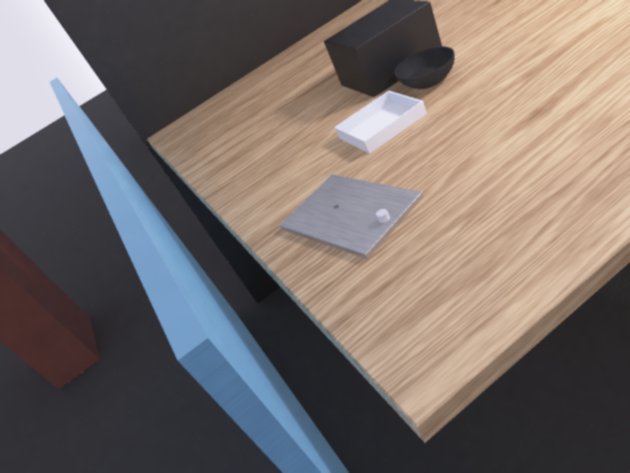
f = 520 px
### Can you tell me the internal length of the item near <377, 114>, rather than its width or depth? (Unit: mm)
111 millimetres

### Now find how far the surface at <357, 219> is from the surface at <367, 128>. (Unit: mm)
243 millimetres

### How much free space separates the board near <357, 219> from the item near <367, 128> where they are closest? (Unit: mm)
66 millimetres

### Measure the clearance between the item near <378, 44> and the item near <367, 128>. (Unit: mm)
54 millimetres

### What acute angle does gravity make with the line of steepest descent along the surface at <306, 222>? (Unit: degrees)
90°

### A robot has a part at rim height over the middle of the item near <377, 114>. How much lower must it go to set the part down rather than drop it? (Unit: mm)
20 millimetres

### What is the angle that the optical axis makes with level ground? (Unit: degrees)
35°

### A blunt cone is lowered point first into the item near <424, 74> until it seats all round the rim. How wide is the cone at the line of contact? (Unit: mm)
98 millimetres

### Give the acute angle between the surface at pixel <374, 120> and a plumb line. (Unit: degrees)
88°

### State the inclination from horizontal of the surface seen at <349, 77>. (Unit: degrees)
90°

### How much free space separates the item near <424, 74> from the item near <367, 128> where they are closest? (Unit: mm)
25 millimetres

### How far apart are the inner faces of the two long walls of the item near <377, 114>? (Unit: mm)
90 millimetres

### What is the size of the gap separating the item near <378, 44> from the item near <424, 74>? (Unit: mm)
9 millimetres

